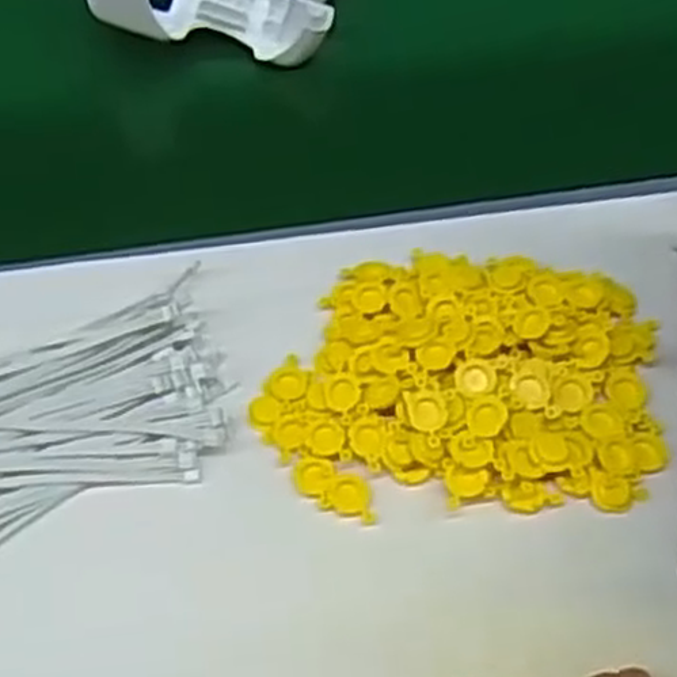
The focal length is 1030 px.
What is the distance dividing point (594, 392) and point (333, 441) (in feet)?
0.37

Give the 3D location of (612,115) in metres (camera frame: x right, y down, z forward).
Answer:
(0.174, -0.141, 0.651)

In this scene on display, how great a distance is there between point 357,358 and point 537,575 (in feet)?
0.38

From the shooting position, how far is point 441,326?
17.96 inches

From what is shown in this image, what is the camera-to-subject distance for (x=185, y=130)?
637 mm

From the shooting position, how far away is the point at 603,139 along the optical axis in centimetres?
63.3

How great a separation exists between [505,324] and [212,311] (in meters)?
0.13

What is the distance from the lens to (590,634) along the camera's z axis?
40.4 centimetres

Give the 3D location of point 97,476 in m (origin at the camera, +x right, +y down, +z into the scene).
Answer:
(-0.101, 0.057, 0.435)

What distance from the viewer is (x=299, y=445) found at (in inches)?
17.35

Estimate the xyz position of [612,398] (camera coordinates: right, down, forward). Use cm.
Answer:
(11.7, 2.5, 45.0)

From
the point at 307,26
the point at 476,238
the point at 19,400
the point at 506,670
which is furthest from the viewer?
the point at 307,26

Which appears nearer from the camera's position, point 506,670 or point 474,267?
point 506,670

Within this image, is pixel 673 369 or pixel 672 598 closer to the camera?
pixel 672 598

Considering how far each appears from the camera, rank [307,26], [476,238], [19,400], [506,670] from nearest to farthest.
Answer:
[506,670]
[19,400]
[476,238]
[307,26]

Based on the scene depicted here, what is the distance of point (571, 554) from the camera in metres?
0.42

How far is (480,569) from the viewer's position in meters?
0.42

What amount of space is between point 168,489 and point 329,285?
0.392 ft

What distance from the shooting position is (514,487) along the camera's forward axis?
0.42 m

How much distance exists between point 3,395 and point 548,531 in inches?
9.32

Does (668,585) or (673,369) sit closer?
(668,585)

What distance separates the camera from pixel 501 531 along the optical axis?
42.2 cm

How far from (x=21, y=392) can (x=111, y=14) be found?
233 millimetres
